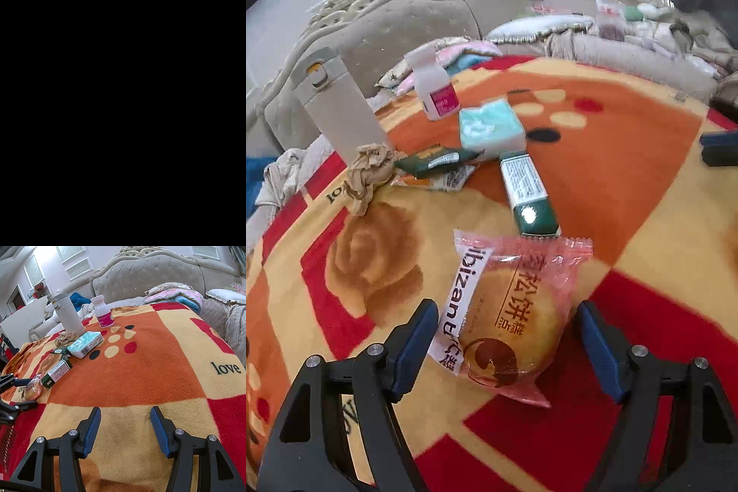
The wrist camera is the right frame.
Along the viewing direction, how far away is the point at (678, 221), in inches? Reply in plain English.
Roughly 4.7 inches from the viewpoint.

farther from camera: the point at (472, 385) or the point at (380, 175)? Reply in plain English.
The point at (380, 175) is the farther one.

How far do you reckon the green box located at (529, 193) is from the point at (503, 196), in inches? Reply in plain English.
roughly 1.7 inches

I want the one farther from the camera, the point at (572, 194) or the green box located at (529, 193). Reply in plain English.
My answer is the point at (572, 194).

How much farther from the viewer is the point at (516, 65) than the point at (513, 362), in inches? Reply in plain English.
Around 10.1 inches deeper.

